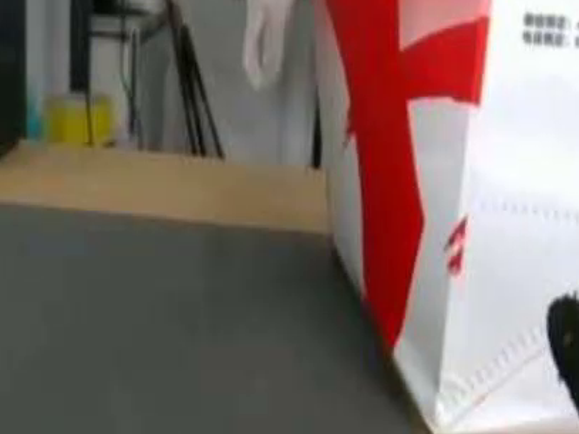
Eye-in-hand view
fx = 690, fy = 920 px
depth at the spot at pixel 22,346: 41 centimetres
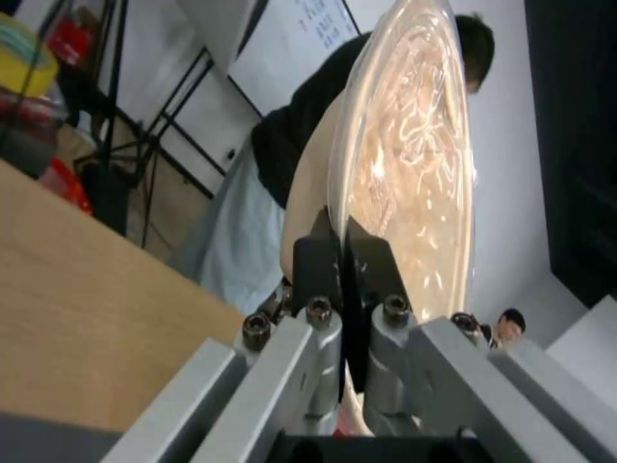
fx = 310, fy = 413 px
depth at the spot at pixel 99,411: 34 centimetres
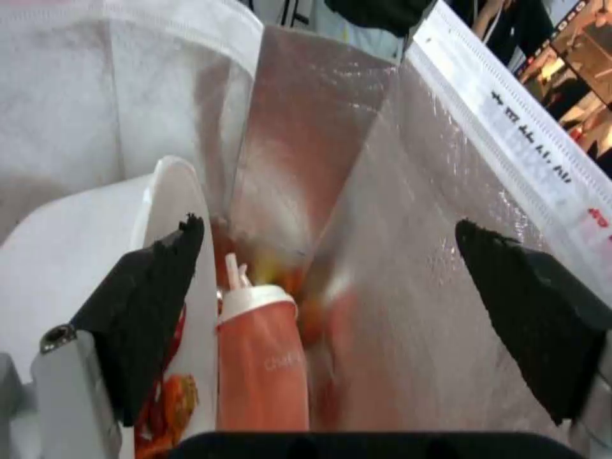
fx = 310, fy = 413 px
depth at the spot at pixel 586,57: 107 centimetres
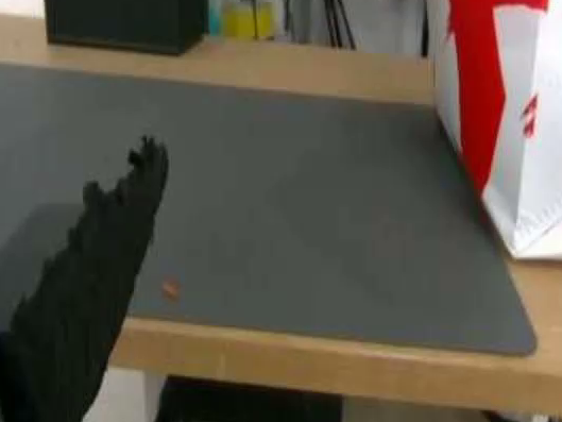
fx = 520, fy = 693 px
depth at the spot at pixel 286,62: 77 centimetres
